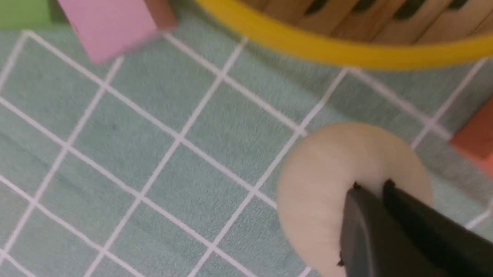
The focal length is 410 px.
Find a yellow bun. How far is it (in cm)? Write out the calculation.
Location: (353, 153)
Opposite edges: (288, 238), (404, 142)
Size in the image = √((404 − 288)² + (238 − 142)²) = 151 px
True size ≈ 4.7 cm
Distance = focal length × true size ÷ size in the image = 410 × 4.7 ÷ 151 = 12.8 cm
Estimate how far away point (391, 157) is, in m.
0.124
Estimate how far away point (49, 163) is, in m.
0.234
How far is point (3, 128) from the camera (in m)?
0.232
